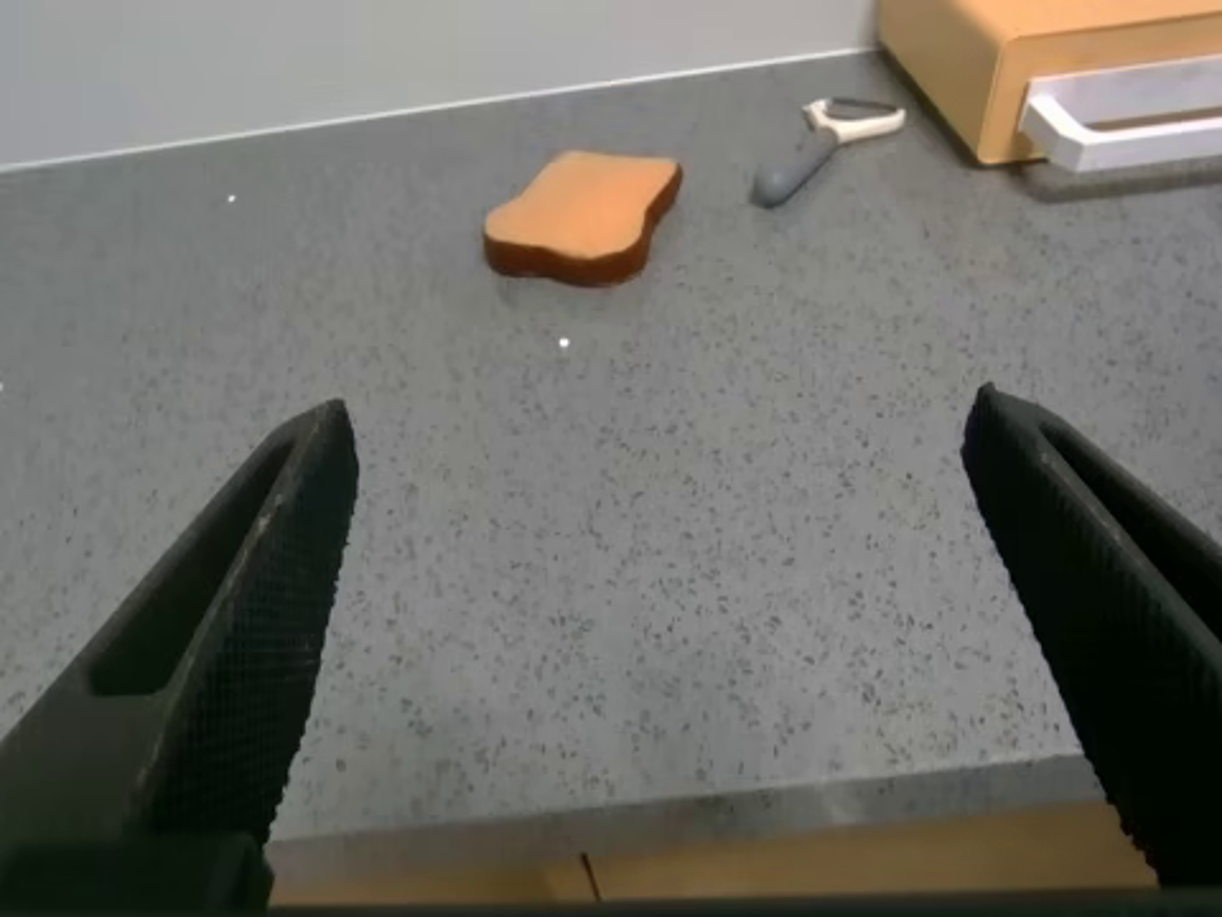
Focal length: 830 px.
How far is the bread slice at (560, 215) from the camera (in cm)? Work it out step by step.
Actual size ≈ 9.5 cm
Edge pixels: (494, 209), (656, 225)
Size in pixels = sqrt((656 - 494)^2 + (225 - 209)^2) = 163 px
Distance from the camera = focal length * actual size / size in pixels = 830 * 9.5 / 163 = 48.4 cm
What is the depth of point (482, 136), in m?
0.602
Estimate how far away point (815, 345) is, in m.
0.399
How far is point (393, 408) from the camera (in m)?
0.400
